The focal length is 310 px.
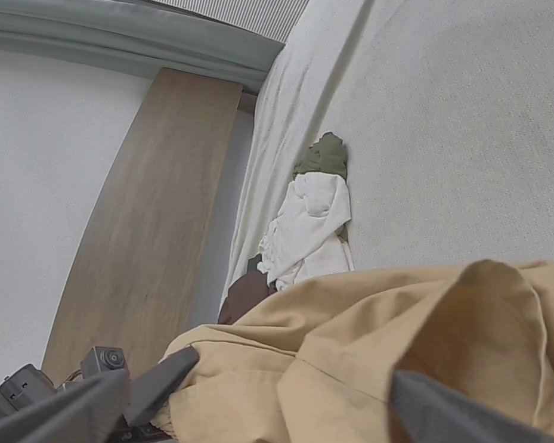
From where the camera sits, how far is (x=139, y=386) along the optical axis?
0.17 m

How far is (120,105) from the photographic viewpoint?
1.19 m

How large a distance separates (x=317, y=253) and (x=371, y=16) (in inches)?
15.56

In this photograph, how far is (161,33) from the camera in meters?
1.06

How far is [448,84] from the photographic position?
0.858 feet

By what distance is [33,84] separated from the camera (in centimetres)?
107.0

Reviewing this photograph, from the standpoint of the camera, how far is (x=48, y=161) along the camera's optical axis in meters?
0.97

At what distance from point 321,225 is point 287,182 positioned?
0.25 m

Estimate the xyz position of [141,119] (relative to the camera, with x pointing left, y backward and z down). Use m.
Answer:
(0.531, -1.117, -0.403)

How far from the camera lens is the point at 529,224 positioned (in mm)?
168

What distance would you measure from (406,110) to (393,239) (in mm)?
144

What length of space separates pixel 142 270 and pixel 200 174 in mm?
404

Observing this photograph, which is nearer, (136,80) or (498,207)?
(498,207)

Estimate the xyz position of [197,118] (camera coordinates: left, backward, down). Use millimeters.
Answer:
(319, -1195, -417)

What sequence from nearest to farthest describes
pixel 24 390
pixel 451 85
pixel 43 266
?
pixel 24 390 < pixel 451 85 < pixel 43 266

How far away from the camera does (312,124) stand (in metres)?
0.57

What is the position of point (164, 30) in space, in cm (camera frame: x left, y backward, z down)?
(43.5, -105.3, -75.6)

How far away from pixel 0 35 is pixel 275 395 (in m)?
1.80

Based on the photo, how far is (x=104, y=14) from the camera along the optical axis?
0.97 meters

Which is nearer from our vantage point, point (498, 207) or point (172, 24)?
point (498, 207)

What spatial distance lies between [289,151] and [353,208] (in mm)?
348

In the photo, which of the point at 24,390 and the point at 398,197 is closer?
the point at 24,390

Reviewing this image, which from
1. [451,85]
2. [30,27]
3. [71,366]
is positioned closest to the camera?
[451,85]
